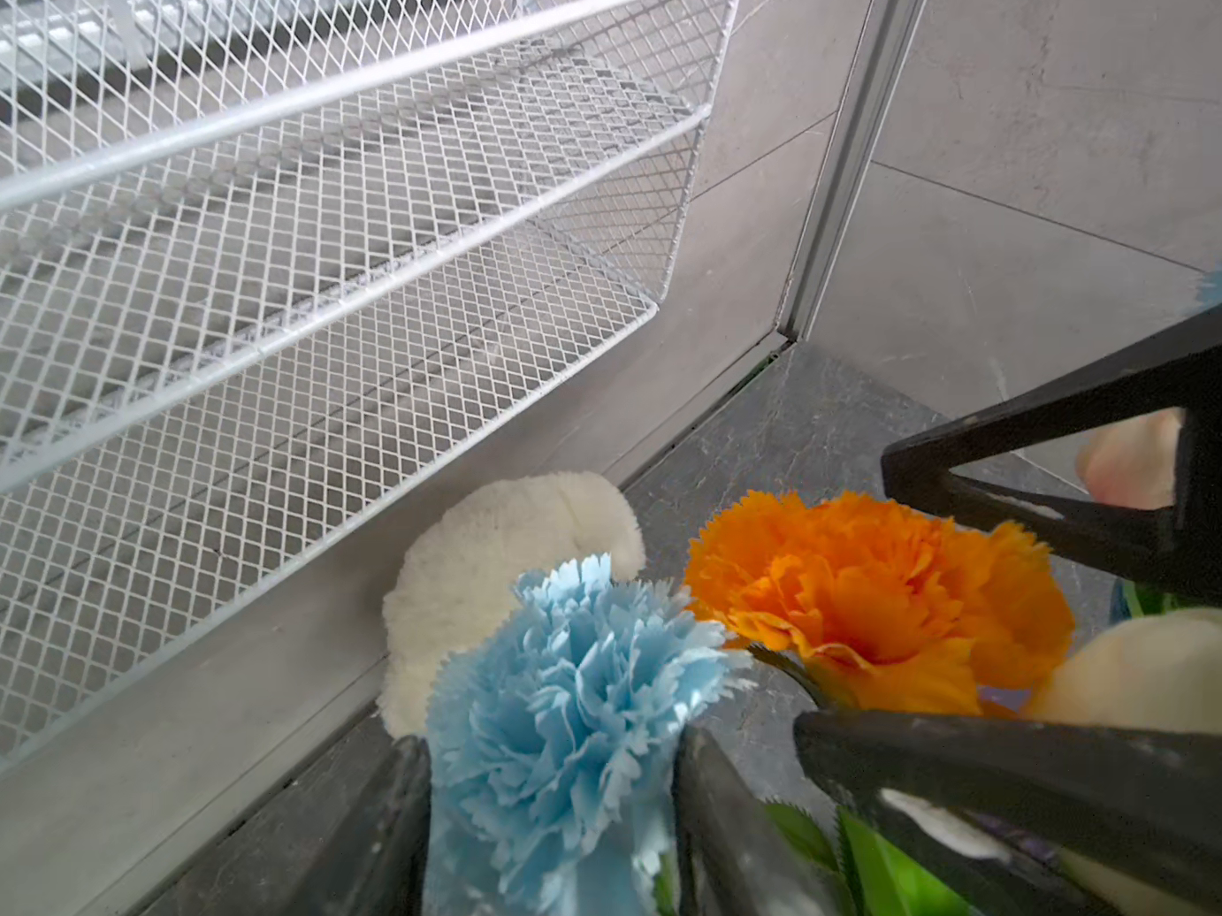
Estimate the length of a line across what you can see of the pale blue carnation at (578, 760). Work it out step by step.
True span: about 4.2 cm
Opposite edges: (431, 699), (669, 799)
Span in the image = sqrt((669 - 431)^2 + (799 - 699)^2) = 258 px
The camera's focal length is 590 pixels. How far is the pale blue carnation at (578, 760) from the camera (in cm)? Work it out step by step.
Distance from the camera = focal length * true span / span in the image = 590 * 4.2 / 258 = 9.6 cm
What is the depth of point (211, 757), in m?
0.40
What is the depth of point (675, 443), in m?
0.61
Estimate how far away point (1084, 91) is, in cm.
45.9
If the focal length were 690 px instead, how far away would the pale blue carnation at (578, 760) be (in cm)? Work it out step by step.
Distance from the camera = focal length * true span / span in the image = 690 * 4.2 / 258 = 11.2 cm
